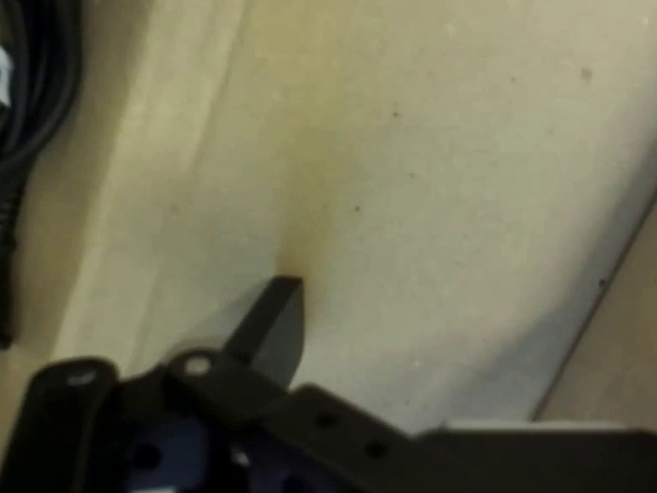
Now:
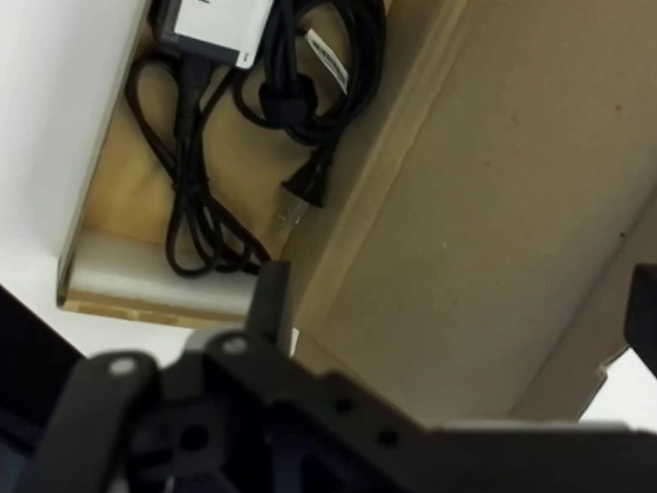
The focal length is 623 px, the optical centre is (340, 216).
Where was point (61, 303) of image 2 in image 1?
out of view
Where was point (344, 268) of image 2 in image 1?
hidden
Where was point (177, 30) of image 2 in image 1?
out of view
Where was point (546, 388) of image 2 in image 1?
out of view
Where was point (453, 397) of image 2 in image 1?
out of view
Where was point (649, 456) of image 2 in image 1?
on the gripper
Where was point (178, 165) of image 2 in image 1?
out of view
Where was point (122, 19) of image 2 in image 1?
out of view
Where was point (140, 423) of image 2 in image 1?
on the gripper
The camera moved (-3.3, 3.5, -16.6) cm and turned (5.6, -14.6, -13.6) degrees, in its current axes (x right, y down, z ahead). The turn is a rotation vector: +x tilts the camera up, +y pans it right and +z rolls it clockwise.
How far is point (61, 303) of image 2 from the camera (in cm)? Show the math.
Same point in image 1: out of view, so can't triangulate
Estimated depth ~ 29.2 cm
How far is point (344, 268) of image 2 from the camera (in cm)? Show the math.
Same point in image 1: hidden, so can't triangulate
Estimated depth ~ 33.2 cm
